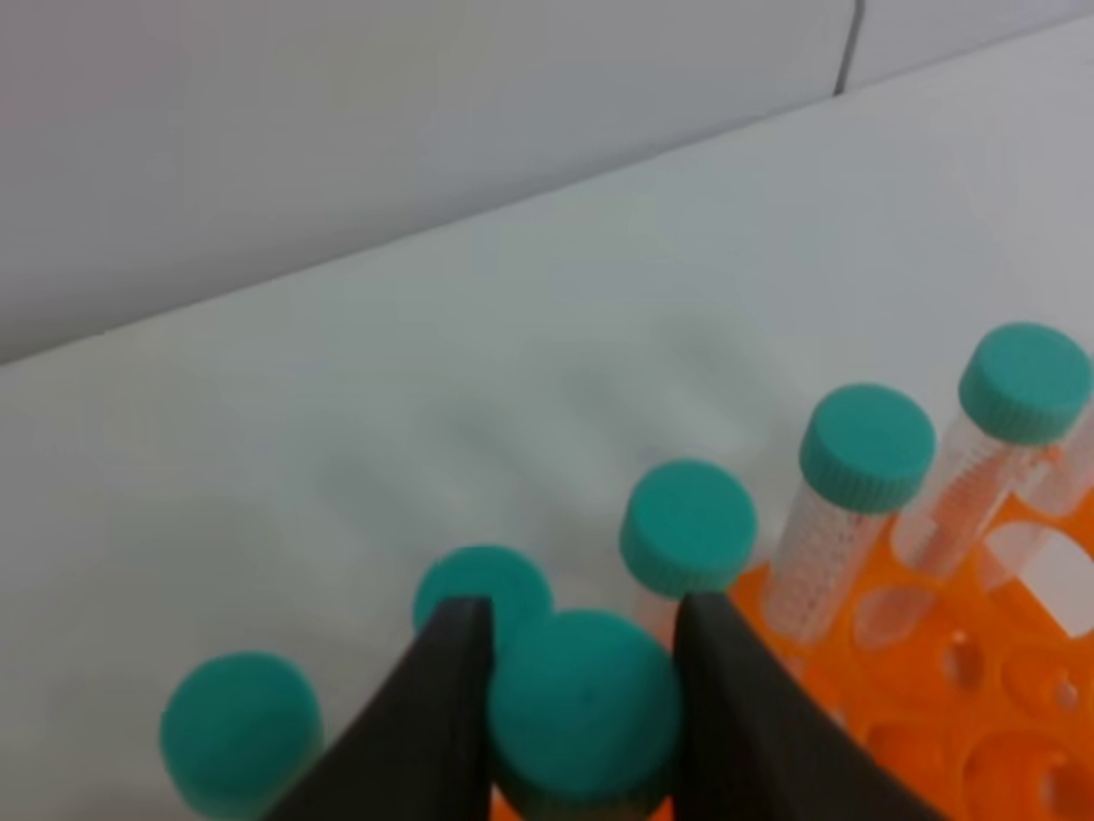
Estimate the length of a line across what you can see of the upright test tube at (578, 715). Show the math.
Physical size ≈ 2.0 cm
Edges: (488, 715), (682, 715)
Size in the image = 682 - 488 = 194 px
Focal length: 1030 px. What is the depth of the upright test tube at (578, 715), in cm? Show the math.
Depth = focal length * physical size / size in the image = 1030 * 2.0 / 194 = 10.6 cm
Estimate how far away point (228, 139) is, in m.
0.309
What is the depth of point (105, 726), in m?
0.254
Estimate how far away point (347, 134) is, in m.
0.328
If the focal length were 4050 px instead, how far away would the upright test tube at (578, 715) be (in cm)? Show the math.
Depth = focal length * physical size / size in the image = 4050 * 2.0 / 194 = 41.8 cm
